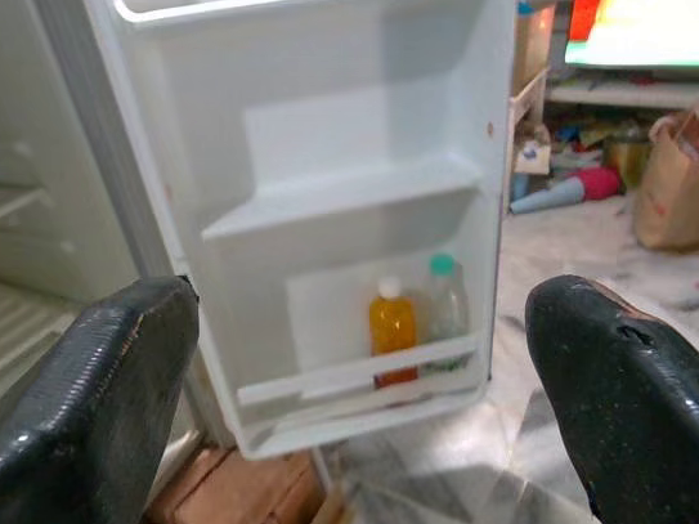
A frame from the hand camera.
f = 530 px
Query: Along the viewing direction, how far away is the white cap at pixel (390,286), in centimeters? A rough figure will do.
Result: The camera is 62 centimeters from the white cap at pixel (390,286).
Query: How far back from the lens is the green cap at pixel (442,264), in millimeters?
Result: Close to 620 millimeters.
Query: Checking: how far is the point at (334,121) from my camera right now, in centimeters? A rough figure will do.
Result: It's 54 centimeters away.
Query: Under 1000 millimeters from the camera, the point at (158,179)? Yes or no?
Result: yes
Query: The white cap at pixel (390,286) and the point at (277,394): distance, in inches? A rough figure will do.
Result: Estimated: 7 inches.
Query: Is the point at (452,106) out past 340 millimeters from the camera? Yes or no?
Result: yes
